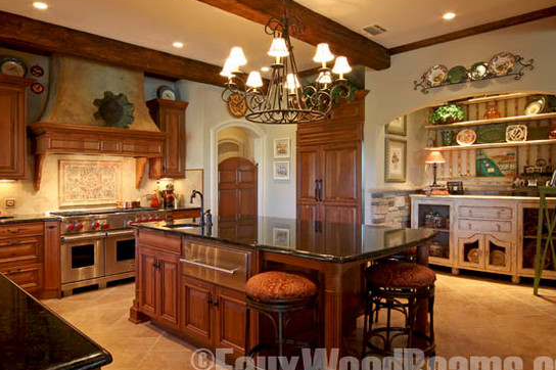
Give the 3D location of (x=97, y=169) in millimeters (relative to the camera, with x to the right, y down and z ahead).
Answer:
(-2511, -223, 5362)

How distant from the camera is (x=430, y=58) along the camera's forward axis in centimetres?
463

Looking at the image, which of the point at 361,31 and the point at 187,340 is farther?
the point at 361,31

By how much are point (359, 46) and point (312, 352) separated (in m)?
3.35

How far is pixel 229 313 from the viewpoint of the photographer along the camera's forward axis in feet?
8.78

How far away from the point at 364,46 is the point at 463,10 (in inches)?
43.6

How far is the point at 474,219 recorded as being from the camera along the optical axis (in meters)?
4.99

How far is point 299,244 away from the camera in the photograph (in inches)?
94.3

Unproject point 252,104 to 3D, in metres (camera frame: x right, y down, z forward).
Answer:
(-0.45, -1.45, 6.86)

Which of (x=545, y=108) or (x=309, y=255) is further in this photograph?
(x=545, y=108)

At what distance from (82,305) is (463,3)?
16.3 feet

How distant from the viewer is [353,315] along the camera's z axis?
314 cm

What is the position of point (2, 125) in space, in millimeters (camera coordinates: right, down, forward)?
(-3026, -659, 4243)

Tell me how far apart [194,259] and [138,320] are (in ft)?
3.76

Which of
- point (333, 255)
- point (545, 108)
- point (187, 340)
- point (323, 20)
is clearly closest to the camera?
point (333, 255)

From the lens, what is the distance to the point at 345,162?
5564mm

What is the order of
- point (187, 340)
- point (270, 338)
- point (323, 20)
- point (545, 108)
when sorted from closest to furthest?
1. point (270, 338)
2. point (187, 340)
3. point (323, 20)
4. point (545, 108)

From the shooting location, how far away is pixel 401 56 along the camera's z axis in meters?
4.89

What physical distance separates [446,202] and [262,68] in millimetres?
3274

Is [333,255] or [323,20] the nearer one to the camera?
[333,255]

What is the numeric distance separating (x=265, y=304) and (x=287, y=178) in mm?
4564

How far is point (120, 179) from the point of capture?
5590mm

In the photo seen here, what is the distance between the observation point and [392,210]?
18.0 feet
